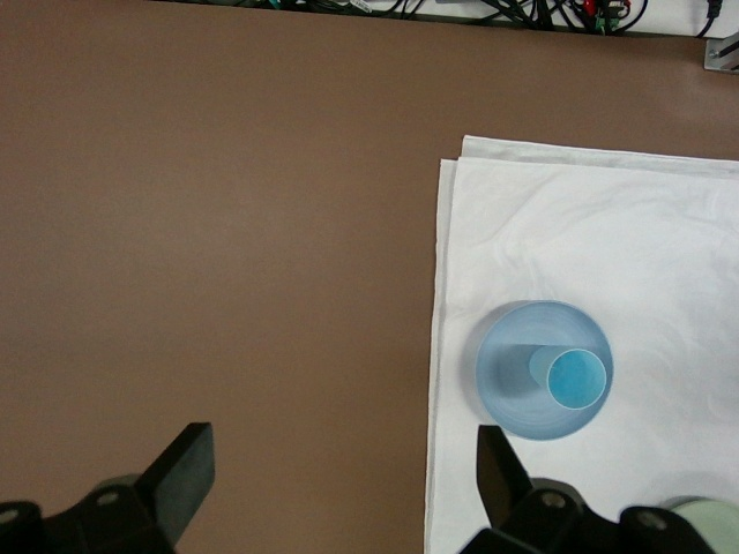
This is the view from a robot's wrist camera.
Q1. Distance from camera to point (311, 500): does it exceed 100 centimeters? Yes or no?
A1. no

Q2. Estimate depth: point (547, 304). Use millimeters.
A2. 631 millimeters

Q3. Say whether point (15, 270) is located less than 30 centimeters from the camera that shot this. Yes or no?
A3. no

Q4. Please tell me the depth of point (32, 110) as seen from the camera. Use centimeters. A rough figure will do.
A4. 61 centimeters

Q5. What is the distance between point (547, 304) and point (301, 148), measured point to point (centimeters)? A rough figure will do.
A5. 41 centimeters

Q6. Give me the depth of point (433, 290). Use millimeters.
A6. 635 millimeters

